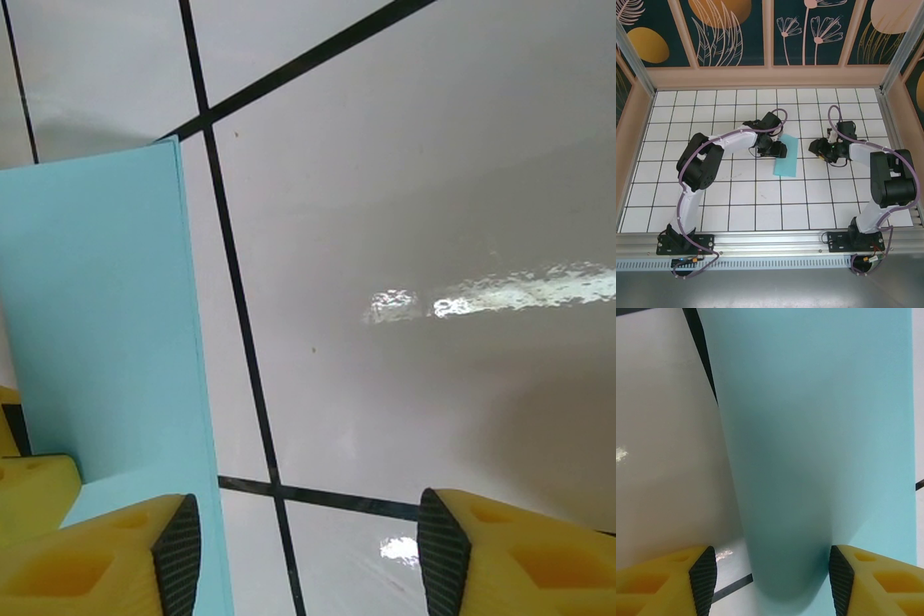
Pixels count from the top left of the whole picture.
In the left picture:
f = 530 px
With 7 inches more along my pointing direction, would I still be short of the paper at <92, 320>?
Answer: No
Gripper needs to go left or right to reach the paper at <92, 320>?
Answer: left
